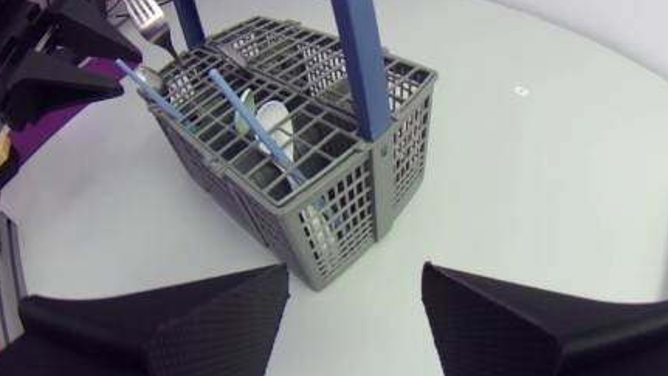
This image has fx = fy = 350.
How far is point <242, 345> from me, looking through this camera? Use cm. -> 8 cm
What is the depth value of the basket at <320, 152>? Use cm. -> 20 cm
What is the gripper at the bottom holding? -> The gripper at the bottom isn't holding anything; its fingers are open.
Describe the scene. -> A grey plastic cutlery basket with a blue handle stands on a white table, with some utensils in it. Black gripper fingers show at the bottom edge, and another dark gripper is at the upper left near a fork. Something purple is visible behind it at the left edge.
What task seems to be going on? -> Probably loading or unloading a cutlery basket.
